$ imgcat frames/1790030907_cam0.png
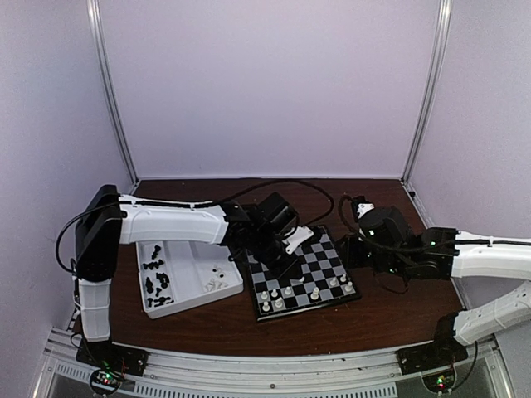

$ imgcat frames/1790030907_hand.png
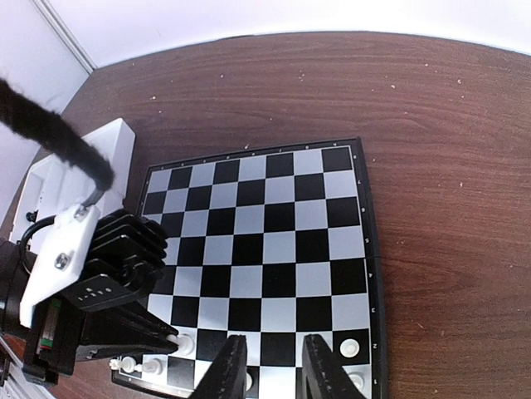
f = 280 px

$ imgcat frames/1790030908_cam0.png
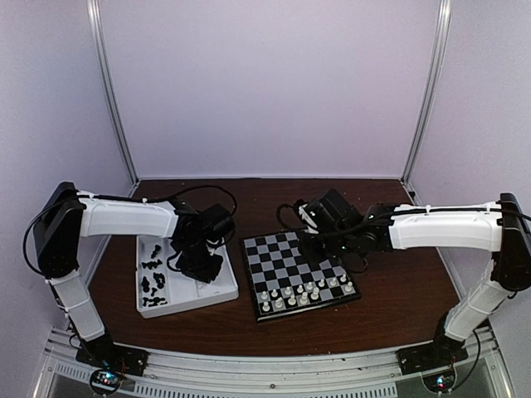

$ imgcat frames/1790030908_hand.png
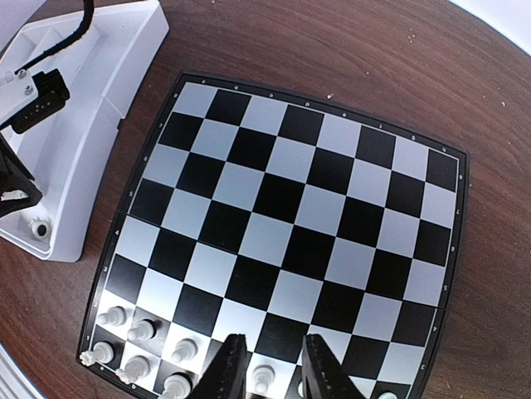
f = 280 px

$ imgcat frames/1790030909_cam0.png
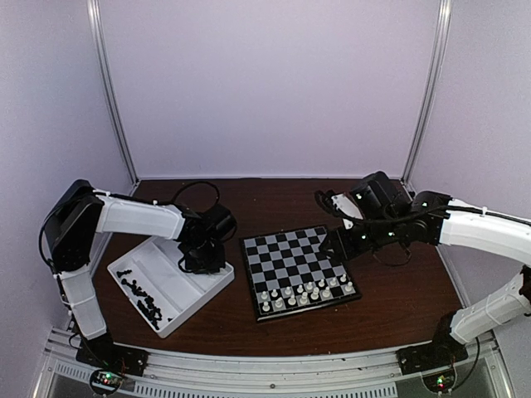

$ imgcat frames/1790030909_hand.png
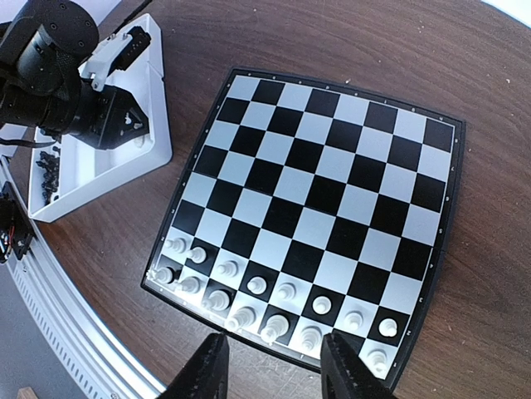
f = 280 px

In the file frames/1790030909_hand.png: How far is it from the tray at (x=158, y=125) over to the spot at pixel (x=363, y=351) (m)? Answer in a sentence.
The direct distance between the tray at (x=158, y=125) and the spot at pixel (x=363, y=351) works out to 0.324 metres.

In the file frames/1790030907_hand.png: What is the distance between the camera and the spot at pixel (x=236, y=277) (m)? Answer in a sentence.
The estimated depth of the spot at pixel (x=236, y=277) from the camera is 0.262 metres.

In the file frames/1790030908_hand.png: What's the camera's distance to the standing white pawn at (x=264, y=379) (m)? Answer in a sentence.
The z-distance from the camera to the standing white pawn at (x=264, y=379) is 0.171 metres.

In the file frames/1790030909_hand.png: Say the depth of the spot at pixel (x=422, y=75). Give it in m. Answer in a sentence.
The estimated depth of the spot at pixel (x=422, y=75) from the camera is 0.282 metres.

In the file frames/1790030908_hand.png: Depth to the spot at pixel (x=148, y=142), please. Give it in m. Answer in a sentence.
In camera coordinates, the spot at pixel (x=148, y=142) has a depth of 0.221 metres.

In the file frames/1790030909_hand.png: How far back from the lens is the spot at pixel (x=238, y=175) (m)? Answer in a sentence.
The spot at pixel (x=238, y=175) is at a depth of 0.283 metres.

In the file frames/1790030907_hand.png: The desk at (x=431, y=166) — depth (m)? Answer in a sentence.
From where the picture was taken, the desk at (x=431, y=166) is about 0.283 metres away.

